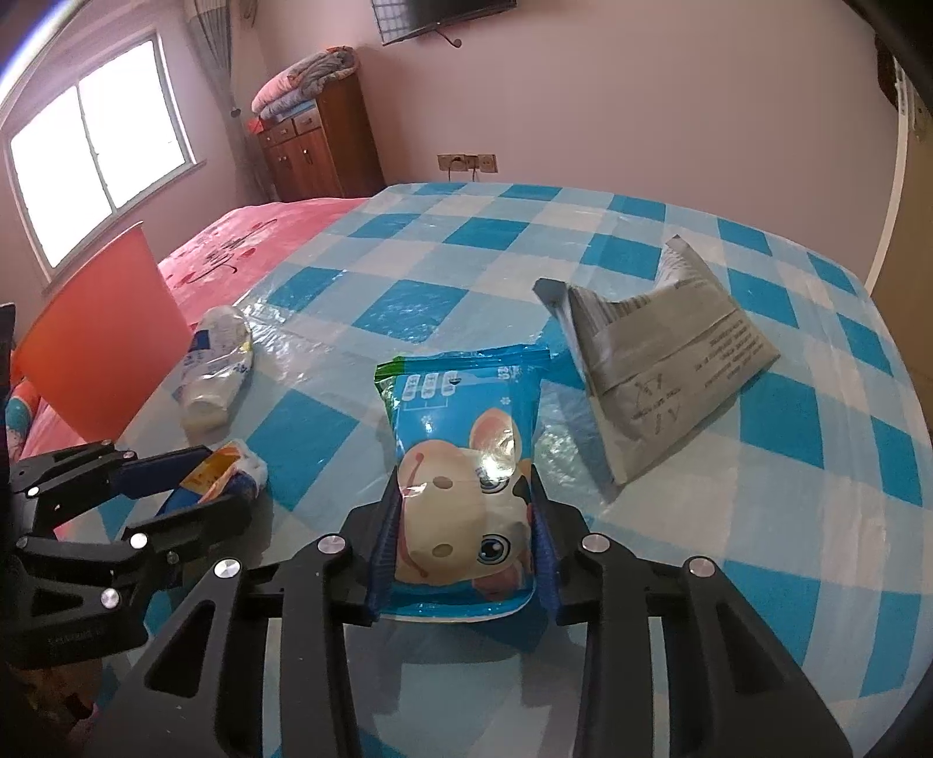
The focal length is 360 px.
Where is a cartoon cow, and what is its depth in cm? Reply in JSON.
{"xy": [465, 506], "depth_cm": 9.0}
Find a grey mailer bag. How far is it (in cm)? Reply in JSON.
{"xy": [659, 359], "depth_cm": 12.7}
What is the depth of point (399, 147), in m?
1.582
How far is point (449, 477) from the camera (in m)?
0.096
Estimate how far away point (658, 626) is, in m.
0.088
